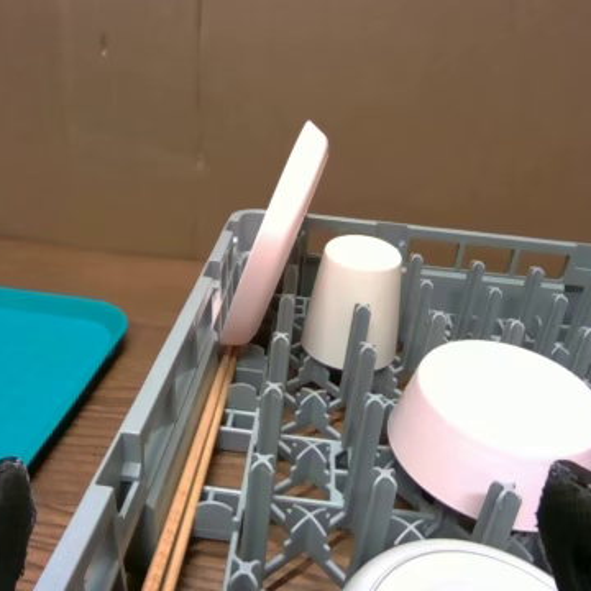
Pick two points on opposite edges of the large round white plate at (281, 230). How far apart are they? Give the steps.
True span ≈ 15.9 cm
Opposite edges: (232, 345), (319, 129)
Apparent span = sqrt((319 - 232)^2 + (345 - 129)^2) = 233 px
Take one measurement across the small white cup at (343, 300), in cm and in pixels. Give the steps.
True span ≈ 6.6 cm
Opposite edges: (310, 298), (400, 305)
Apparent span = sqrt((400 - 310)^2 + (305 - 298)^2) = 90 px
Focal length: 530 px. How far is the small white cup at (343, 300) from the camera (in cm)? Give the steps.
Distance from the camera = focal length * true span / apparent span = 530 * 6.6 / 90 = 38.9 cm
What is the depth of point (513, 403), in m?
0.277
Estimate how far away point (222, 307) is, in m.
0.401
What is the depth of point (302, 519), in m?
0.278
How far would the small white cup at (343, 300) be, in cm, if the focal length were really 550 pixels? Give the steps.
Distance from the camera = focal length * true span / apparent span = 550 * 6.6 / 90 = 40.3 cm
